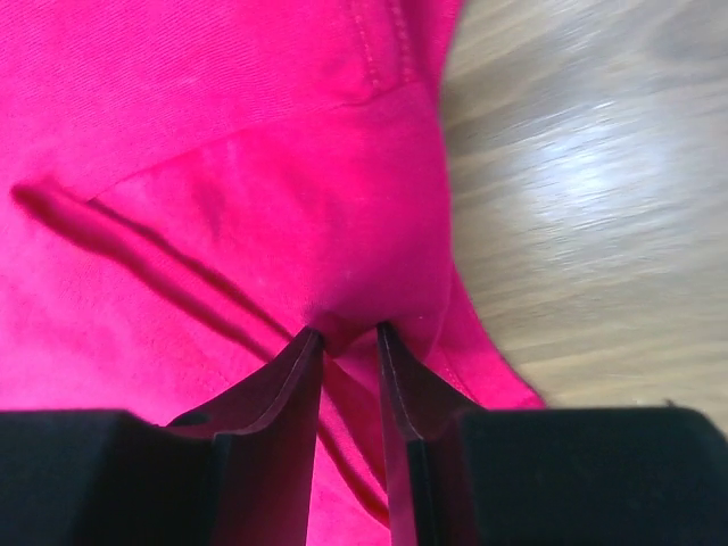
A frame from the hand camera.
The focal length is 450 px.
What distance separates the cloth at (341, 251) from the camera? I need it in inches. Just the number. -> 5.3
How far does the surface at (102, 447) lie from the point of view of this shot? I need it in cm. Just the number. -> 3.5
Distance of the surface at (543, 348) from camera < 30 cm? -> Yes.
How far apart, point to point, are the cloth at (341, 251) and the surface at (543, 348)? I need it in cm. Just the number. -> 7.2
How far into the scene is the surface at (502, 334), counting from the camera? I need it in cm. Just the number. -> 14.4
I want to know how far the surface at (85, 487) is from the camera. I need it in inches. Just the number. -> 1.3
